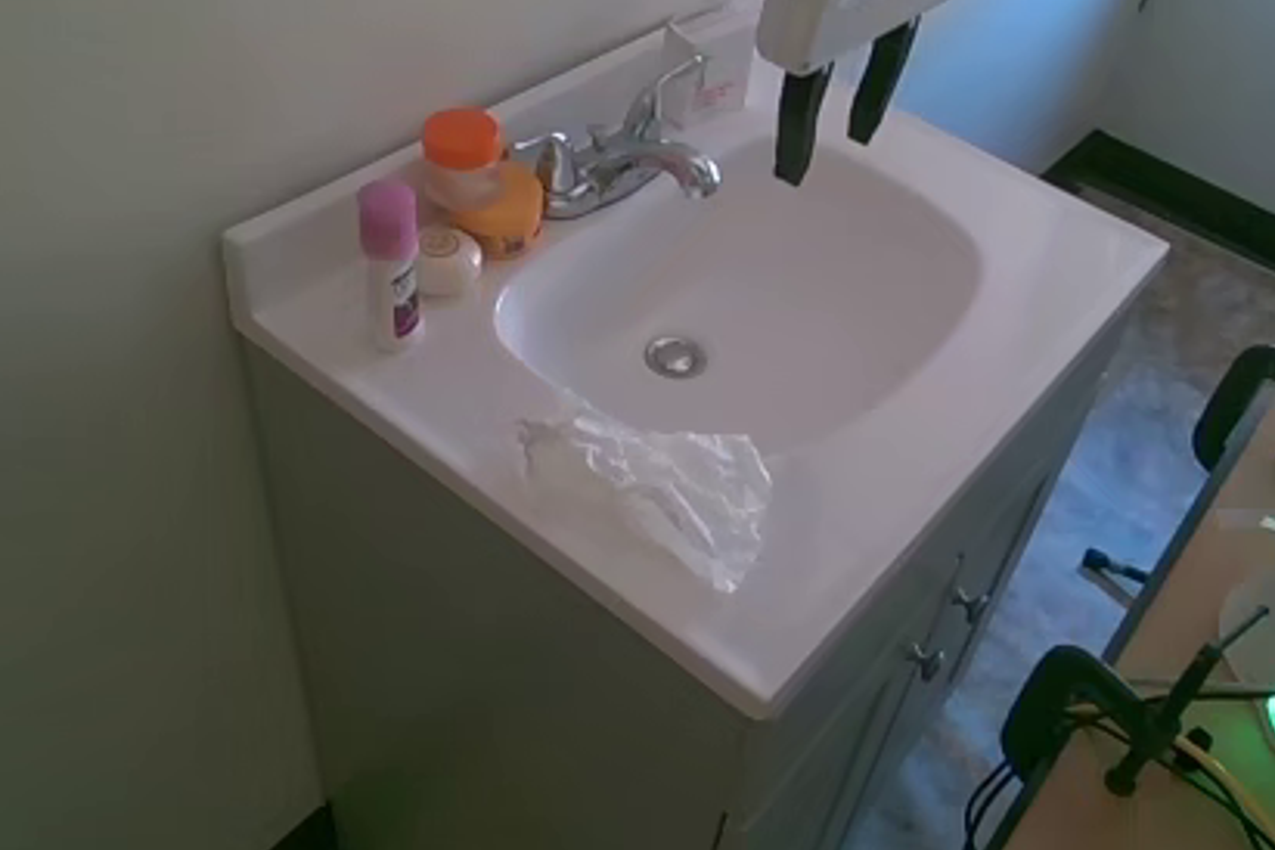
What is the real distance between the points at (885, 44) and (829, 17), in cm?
13.3
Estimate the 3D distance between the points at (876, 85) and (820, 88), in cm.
9.9
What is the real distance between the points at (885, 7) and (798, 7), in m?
0.091
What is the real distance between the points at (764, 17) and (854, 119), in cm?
17.8
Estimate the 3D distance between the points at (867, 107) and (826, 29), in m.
0.154
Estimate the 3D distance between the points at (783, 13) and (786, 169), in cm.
13.3
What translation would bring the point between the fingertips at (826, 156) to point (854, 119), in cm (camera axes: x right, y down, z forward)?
2.1, -3.0, 2.1
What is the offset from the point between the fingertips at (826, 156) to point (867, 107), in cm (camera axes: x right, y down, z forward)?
2.9, -3.6, 1.0
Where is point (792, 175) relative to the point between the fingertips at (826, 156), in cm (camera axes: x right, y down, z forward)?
-2.5, 1.8, -3.7
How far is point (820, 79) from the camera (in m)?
0.737
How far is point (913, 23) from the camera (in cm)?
80.9
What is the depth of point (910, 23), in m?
0.805
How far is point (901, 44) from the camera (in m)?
0.811
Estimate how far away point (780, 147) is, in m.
0.787
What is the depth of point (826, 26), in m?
0.692
